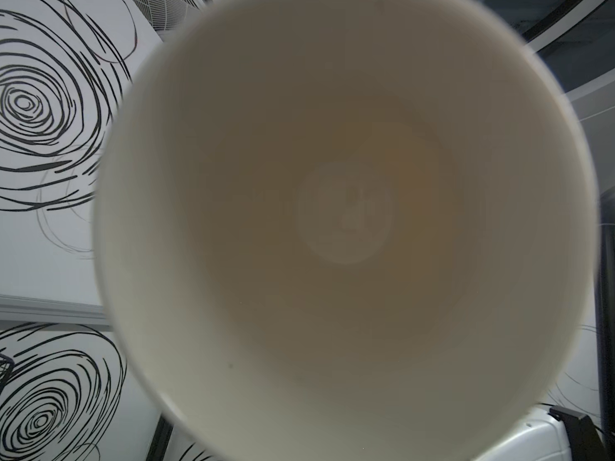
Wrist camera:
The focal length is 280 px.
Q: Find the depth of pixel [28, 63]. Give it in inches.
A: 17 inches
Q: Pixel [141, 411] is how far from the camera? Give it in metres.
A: 0.71 metres
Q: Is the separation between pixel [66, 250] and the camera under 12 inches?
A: no
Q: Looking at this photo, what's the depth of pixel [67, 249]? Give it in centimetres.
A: 51 centimetres
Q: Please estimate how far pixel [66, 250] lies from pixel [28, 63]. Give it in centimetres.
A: 27 centimetres
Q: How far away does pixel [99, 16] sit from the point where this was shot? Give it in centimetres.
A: 51 centimetres
